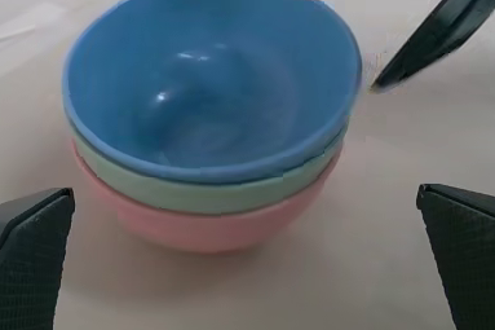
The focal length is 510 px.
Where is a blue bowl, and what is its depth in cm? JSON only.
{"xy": [207, 79], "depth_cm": 29.2}
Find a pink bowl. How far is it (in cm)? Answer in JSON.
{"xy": [181, 231], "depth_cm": 20.6}
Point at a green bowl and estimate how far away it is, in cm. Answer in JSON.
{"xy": [164, 194], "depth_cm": 19.3}
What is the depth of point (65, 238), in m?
0.095
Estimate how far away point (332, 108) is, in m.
0.229
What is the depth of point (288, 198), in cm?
20.3
